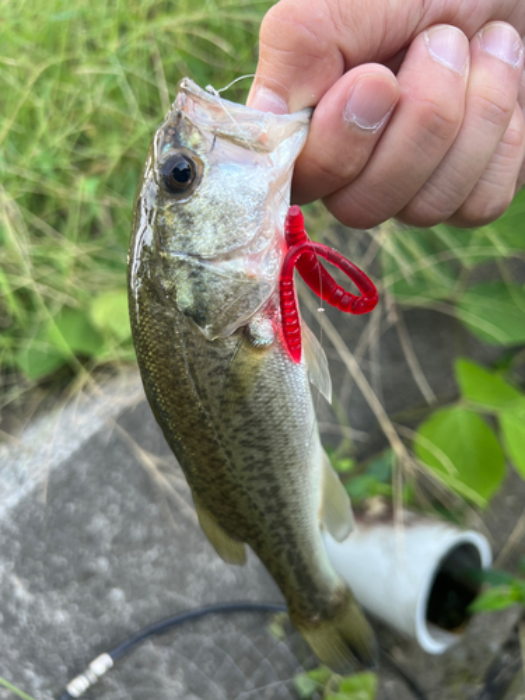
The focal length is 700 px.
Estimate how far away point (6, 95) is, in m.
0.43
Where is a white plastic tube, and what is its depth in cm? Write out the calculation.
Location: (413, 574)
Opposite edges: (325, 542), (472, 597)
Size in pixels = √((472 - 325)² + (597 - 542)²) = 157 px
Actual size ≈ 9.1 cm
Distance = focal length × actual size / size in pixels = 700 × 9.1 / 157 = 40.6 cm
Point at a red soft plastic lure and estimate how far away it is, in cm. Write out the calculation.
Location: (317, 280)
Opposite edges: (296, 206), (300, 360)
Size in pixels = √((300 - 296)² + (360 - 206)²) = 154 px
Actual size ≈ 5.0 cm
Distance = focal length × actual size / size in pixels = 700 × 5.0 / 154 = 22.7 cm
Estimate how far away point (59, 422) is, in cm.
41.3
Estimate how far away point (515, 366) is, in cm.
49.6
